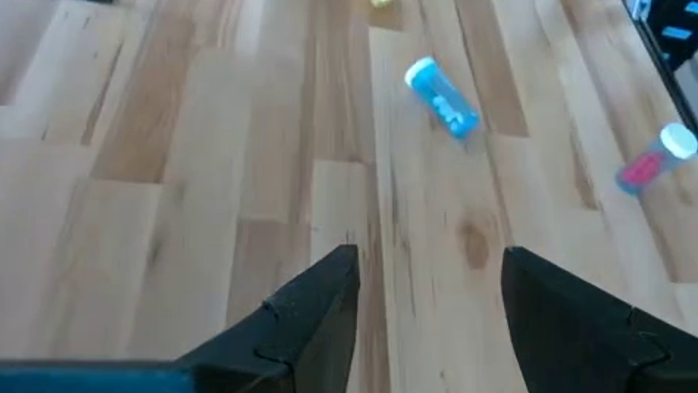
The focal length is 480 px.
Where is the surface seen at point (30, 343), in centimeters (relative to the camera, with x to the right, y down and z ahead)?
(-14.8, 6.9, 23.8)

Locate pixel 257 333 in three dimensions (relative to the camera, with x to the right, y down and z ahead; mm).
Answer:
(-12, 19, 67)

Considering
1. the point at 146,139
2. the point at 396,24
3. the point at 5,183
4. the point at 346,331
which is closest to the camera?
the point at 346,331

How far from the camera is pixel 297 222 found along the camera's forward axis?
0.975ft

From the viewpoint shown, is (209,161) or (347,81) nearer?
(209,161)

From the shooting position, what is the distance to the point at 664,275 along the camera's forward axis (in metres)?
0.334

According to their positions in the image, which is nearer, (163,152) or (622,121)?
(163,152)

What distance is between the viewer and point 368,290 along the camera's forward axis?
0.284 meters

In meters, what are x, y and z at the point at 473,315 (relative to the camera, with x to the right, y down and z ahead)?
(0.077, 0.073, 0.289)

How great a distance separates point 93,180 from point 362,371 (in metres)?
0.186

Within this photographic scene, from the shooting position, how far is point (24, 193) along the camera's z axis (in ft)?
0.898

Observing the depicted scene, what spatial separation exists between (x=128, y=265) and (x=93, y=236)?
2.6 cm

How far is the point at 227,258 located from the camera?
27.8cm

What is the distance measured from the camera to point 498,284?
0.303m

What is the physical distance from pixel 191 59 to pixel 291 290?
304 millimetres

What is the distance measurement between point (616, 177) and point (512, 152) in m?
0.095

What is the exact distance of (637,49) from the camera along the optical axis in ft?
1.581

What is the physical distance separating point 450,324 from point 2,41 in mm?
333

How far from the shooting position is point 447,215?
1.058 feet

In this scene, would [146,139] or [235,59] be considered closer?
[146,139]

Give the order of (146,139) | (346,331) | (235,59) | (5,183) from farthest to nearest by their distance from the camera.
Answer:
(235,59), (146,139), (5,183), (346,331)

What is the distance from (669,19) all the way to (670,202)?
1.328 feet

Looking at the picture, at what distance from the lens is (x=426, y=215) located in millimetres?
319
